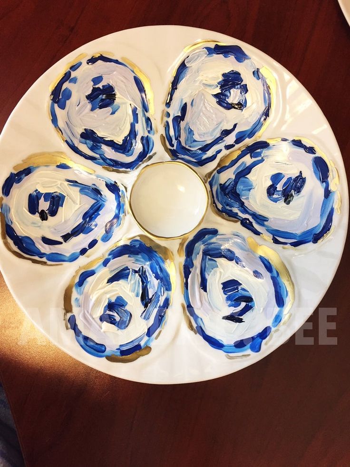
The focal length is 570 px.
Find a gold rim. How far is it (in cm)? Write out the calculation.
Pixel: (185, 233)
Endpoints: (162, 239), (175, 160)
Apparent span = √((175 − 162)² + (239 − 160)²) = 80 px
Real span ≈ 5.5 cm
Distance = focal length × real span ÷ apparent span = 570 × 5.5 ÷ 80 = 39.2 cm
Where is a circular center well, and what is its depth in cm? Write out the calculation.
Pixel: (168, 199)
Endpoints: (131, 193), (206, 206)
Apparent span = √((206 − 131)² + (206 − 193)²) = 76 px
Real span ≈ 5.4 cm
Distance = focal length × real span ÷ apparent span = 570 × 5.4 ÷ 76 = 40.5 cm
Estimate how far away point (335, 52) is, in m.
0.426
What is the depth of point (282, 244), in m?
0.392
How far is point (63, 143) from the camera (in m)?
0.381
